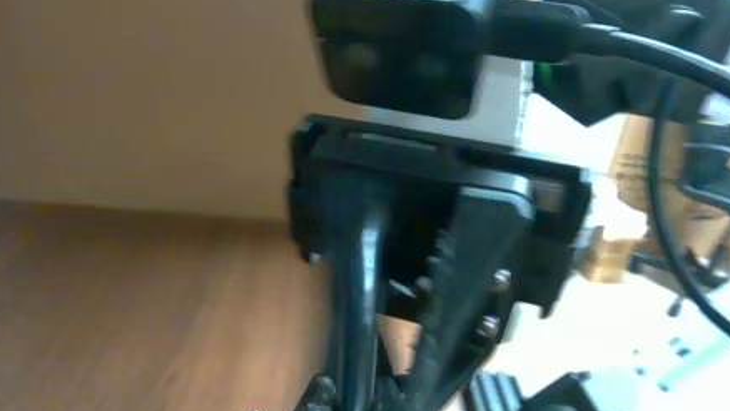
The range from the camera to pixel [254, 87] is 82.6cm.
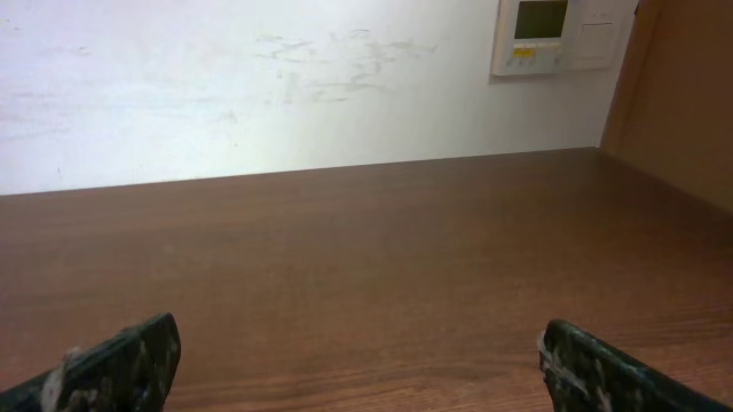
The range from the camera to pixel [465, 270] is 39.0cm.
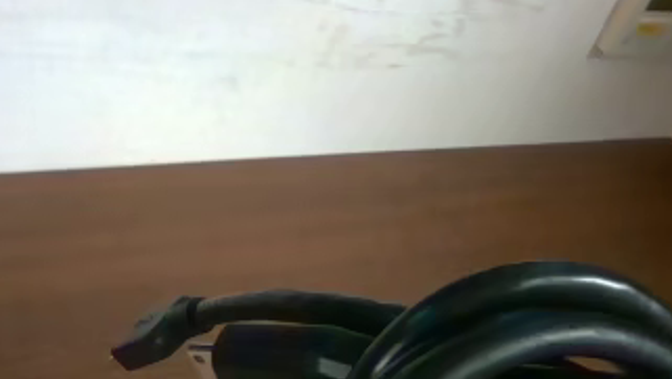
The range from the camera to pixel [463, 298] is 9.2cm.
